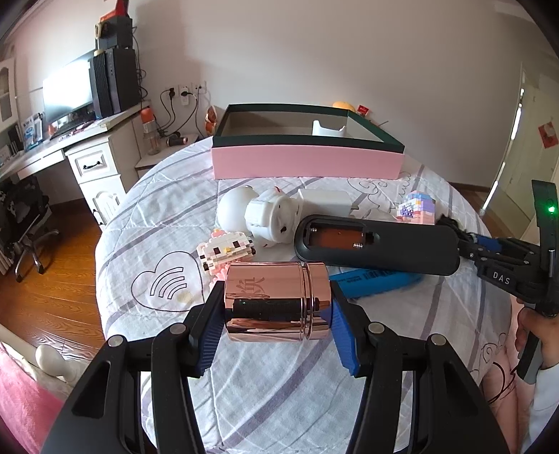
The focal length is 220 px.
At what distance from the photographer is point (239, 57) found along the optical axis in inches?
38.82

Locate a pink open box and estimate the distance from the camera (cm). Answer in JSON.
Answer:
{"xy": [306, 160], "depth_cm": 28.3}

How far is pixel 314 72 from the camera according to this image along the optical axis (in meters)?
1.106

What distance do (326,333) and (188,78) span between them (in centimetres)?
141.9

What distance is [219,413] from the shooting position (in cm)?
9.1

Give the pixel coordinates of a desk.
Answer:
(62, 147)

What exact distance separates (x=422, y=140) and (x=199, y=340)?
2046 millimetres

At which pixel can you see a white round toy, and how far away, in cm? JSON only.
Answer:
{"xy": [258, 211], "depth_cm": 16.7}

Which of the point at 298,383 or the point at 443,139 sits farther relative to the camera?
the point at 443,139

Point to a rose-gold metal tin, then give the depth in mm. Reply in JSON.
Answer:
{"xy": [278, 300], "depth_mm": 97}

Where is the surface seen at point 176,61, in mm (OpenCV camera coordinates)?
(-597, -974, 918)

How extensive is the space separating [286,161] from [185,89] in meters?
1.211

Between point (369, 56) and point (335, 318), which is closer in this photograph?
point (335, 318)

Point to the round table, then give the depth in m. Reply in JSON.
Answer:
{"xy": [280, 379], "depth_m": 0.109}

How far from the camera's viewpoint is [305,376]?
0.363 ft

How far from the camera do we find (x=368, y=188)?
0.285 meters

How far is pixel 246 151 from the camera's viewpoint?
0.868 feet

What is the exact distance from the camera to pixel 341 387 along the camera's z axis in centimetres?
10.4

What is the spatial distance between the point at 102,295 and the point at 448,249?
30.1cm

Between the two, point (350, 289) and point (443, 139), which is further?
point (443, 139)

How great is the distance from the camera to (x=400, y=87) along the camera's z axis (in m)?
1.185

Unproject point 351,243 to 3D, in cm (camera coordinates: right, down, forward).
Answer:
(5.8, 1.3, 17.2)
